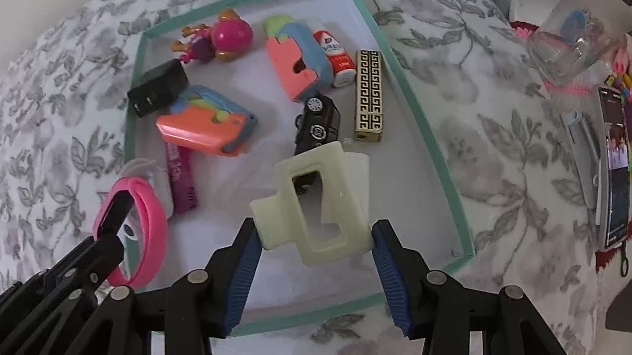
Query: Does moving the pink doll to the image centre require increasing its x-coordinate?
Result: Yes.
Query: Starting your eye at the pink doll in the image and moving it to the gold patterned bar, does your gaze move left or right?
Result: Right.
